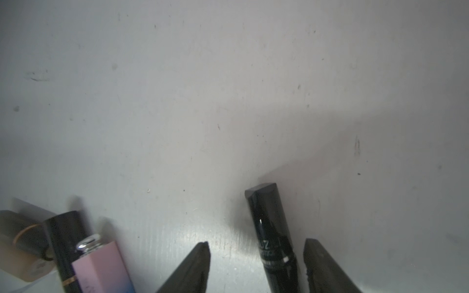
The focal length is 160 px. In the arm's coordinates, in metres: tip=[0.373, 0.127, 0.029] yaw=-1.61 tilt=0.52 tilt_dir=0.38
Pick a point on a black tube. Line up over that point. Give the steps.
Black tube: pixel (266, 216)
Going straight down, the gripper lands at: (254, 231)
Error right in the image ~ 0.010 m
Error up in the image ~ 0.018 m
Image right, in the arm's axes = (cos(yaw), sin(yaw)) = (cos(-1.61), sin(-1.61)) = (-0.039, -0.999)
Image up, in the arm's axes = (-sin(yaw), cos(yaw)) = (0.999, -0.039)
Move = error right * image right + error up * image up = 0.010 * (-0.039, -0.999) + 0.018 * (0.999, -0.039) = (0.018, -0.011) m
Goal = tip + move = (0.373, 0.127) + (0.018, -0.011) = (0.391, 0.116) m
Length of the move = sqrt(0.018**2 + (-0.011)**2) = 0.021 m
Already lined up (within 0.02 m)? 0.021 >= 0.02, so no
